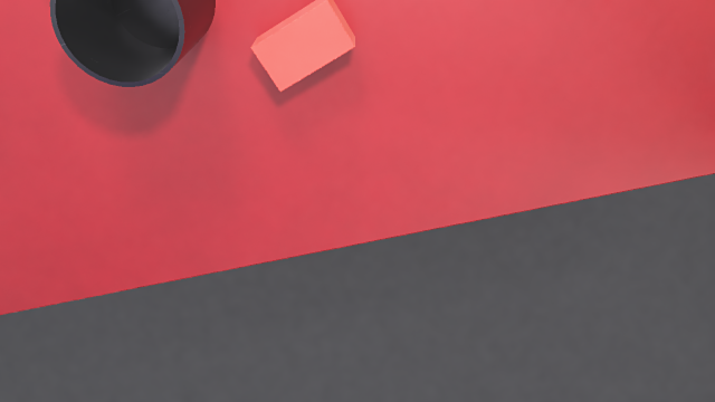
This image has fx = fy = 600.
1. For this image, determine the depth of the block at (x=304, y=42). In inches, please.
16.0 inches
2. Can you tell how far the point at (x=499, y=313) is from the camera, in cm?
133.6 centimeters
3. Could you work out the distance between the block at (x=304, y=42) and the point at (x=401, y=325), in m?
1.028 meters
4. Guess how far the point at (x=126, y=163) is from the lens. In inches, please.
18.9 inches
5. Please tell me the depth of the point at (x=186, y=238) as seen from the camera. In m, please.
0.513 meters
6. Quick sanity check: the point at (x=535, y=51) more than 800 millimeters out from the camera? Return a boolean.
False
